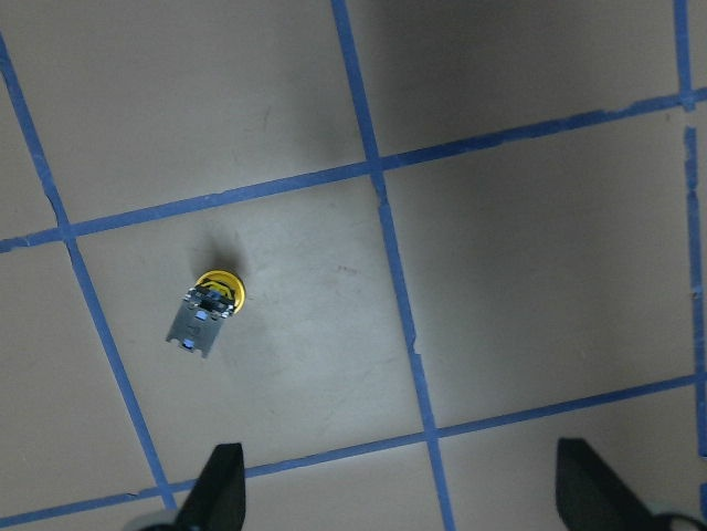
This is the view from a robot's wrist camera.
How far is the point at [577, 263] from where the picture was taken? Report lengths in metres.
0.417 m, roughly.
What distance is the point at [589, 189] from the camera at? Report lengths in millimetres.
About 400 mm.
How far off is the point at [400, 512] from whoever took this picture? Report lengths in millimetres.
Maybe 474 mm.
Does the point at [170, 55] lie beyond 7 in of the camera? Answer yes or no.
Yes.
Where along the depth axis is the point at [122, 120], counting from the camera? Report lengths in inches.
Depth: 14.7 in.
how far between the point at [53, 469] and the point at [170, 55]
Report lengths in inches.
Straight line: 14.3 in.
